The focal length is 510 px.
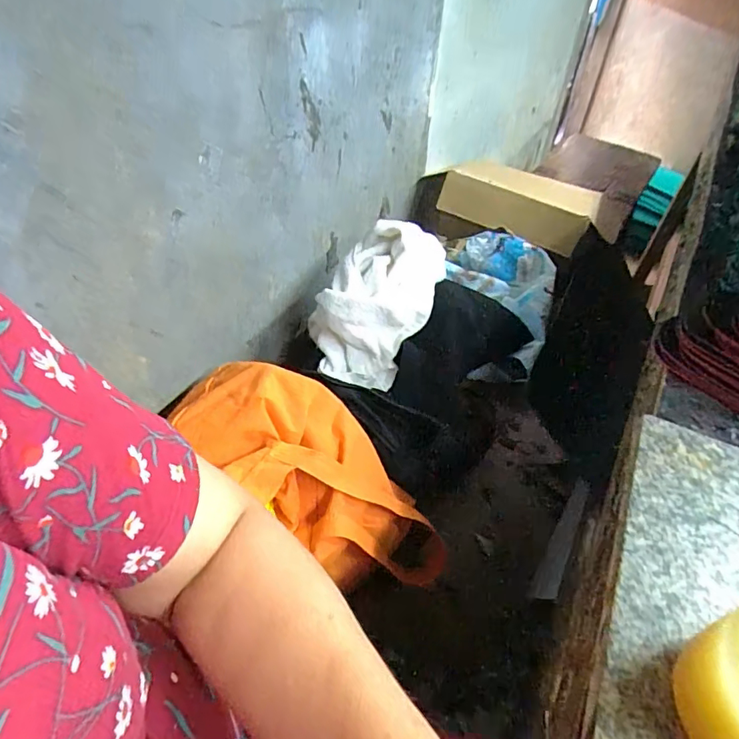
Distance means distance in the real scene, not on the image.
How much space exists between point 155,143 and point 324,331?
293mm

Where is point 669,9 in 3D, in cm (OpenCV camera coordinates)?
(129.0, -155.2, 217.6)

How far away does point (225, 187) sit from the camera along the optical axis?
1.865 ft

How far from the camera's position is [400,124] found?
2.585ft

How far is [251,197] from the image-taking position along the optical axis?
2.030ft

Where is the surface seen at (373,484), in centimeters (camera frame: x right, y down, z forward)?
(0.4, 11.6, 50.9)

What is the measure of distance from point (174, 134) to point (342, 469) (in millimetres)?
359

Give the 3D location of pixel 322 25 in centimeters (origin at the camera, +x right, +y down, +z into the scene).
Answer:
(-5.8, -42.6, 62.7)

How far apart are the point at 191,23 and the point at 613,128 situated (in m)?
2.269

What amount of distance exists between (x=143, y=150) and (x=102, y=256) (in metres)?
0.104

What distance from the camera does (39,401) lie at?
0.638ft

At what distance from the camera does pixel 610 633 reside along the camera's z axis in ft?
0.849

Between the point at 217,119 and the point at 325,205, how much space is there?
25.5 cm

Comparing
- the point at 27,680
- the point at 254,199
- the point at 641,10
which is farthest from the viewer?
the point at 641,10

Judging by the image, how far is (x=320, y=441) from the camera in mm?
505

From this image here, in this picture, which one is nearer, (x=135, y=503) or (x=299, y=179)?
(x=135, y=503)

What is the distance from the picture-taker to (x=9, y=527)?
0.632ft

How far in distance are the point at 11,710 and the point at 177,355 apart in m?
0.457

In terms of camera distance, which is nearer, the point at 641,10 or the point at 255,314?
the point at 255,314

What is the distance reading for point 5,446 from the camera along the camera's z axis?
7.15 inches

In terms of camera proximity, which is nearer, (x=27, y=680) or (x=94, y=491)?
(x=27, y=680)

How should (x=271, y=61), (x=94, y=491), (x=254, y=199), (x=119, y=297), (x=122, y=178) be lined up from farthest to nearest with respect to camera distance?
(x=254, y=199)
(x=271, y=61)
(x=119, y=297)
(x=122, y=178)
(x=94, y=491)

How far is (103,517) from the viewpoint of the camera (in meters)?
0.222
